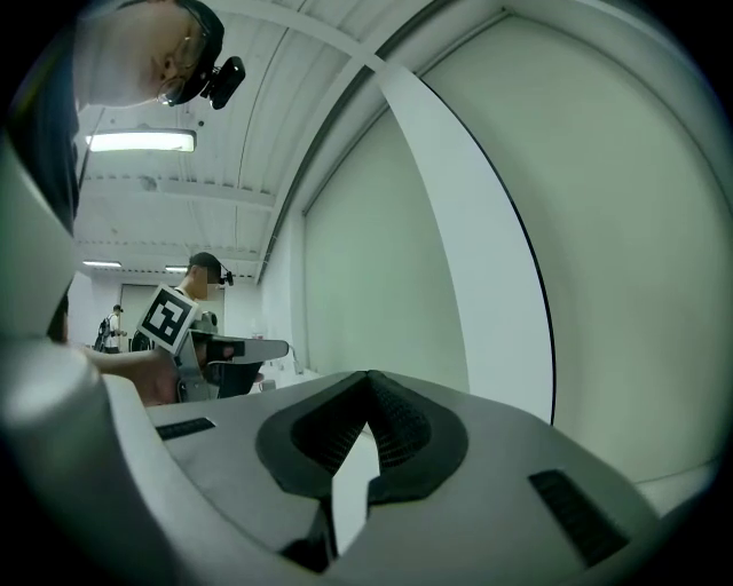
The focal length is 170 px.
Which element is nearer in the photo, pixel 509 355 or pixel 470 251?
pixel 509 355

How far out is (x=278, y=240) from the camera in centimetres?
270.3

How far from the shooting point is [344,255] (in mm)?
1409

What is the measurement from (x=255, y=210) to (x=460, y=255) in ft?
9.518

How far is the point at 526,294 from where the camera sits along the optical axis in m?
0.336

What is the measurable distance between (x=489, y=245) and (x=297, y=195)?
2197mm

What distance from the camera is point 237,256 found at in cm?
342.6

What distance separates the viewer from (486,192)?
41.2 cm

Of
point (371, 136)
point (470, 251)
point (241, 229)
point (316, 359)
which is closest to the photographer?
point (470, 251)

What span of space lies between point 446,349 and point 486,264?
1.322ft

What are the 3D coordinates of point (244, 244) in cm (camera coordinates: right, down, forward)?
(-254.6, -94.6, 311.0)

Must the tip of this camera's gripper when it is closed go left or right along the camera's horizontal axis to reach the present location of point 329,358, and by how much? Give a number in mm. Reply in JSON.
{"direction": "left", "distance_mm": 349}

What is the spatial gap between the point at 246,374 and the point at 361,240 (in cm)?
113.6

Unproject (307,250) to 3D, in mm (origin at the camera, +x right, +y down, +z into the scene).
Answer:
(-756, -507, 2118)

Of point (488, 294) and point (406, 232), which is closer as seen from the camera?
point (488, 294)

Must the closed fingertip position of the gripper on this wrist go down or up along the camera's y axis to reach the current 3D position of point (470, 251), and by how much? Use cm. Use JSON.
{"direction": "up", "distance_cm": 16.8}

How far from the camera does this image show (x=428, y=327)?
0.748 meters

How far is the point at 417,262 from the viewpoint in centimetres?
82.2

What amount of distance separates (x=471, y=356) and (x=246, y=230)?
361.6 cm

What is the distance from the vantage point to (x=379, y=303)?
1.043 metres

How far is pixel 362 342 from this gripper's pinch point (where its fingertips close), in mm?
1100

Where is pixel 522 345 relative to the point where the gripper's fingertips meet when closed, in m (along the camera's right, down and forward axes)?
(0.396, 0.086, 0.226)

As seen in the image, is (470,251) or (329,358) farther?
(329,358)

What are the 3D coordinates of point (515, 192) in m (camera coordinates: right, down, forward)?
(0.530, -0.344, 0.450)

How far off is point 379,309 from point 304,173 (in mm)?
1809

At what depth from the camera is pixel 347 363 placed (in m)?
1.310

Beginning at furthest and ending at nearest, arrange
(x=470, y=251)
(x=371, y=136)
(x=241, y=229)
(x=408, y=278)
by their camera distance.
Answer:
(x=241, y=229) → (x=371, y=136) → (x=408, y=278) → (x=470, y=251)
